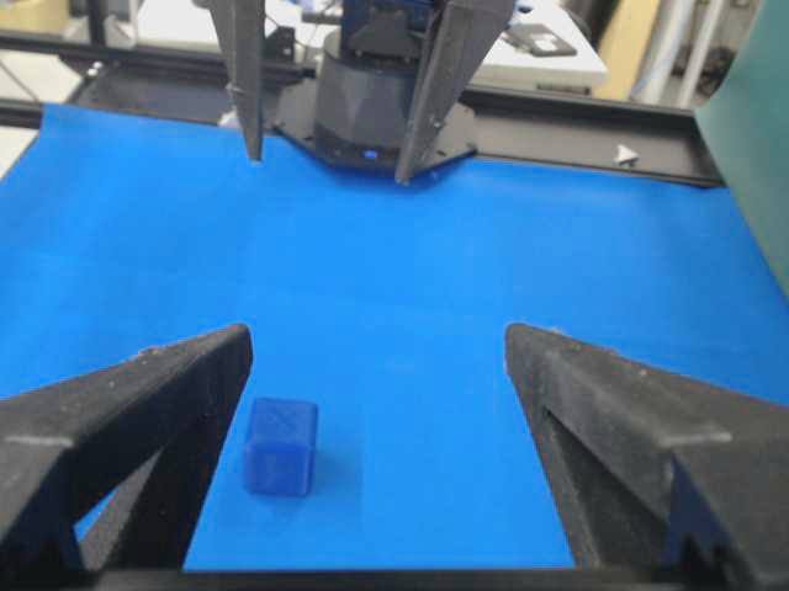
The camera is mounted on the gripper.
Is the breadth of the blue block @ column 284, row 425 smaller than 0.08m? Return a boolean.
True
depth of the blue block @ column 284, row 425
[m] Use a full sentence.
The blue block @ column 284, row 425 has a depth from the camera of 0.450m.
